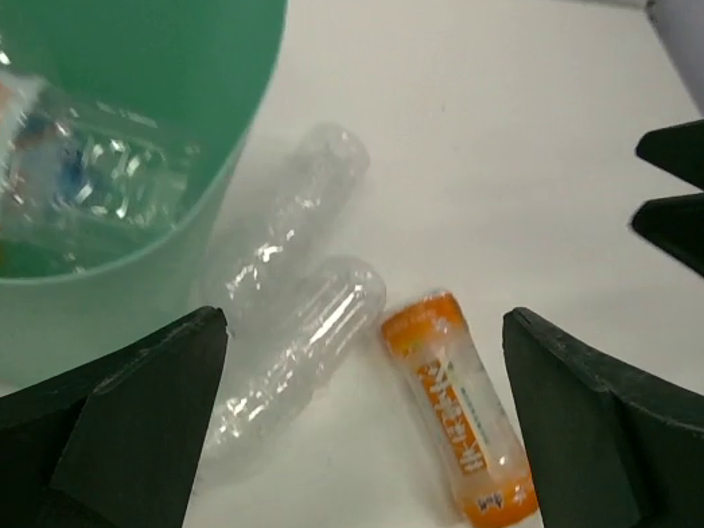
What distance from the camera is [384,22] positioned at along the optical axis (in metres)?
0.597

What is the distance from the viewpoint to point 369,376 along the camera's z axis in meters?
0.427

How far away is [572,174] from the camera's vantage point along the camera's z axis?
23.62 inches

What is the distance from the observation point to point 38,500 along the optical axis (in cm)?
7.2

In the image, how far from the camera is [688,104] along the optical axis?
744mm

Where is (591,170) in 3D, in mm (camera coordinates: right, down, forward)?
(288, -113, 613)

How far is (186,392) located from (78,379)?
0.031 m

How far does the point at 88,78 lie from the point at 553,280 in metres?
0.439

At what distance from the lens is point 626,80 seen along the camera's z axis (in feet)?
2.343

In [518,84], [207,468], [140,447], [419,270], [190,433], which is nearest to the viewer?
[140,447]

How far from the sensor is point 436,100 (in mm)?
574

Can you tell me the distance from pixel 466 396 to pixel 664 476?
1.077ft

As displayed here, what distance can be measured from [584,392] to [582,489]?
18 millimetres

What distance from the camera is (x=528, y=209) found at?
0.553 m

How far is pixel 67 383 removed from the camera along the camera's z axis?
0.093 meters

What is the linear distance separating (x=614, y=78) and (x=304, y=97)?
18.29 inches

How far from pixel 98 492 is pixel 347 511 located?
0.331 metres

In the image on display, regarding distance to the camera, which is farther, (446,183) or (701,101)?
(701,101)

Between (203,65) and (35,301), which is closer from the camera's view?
(35,301)

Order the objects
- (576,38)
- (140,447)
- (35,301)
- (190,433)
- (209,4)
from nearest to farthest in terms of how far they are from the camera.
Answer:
(140,447) < (190,433) < (35,301) < (209,4) < (576,38)

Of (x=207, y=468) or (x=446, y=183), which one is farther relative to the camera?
(x=446, y=183)

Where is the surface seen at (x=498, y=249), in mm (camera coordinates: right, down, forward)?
(147, -14, 519)

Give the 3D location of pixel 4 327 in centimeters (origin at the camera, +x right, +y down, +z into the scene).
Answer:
(-11.2, 2.1, 17.6)
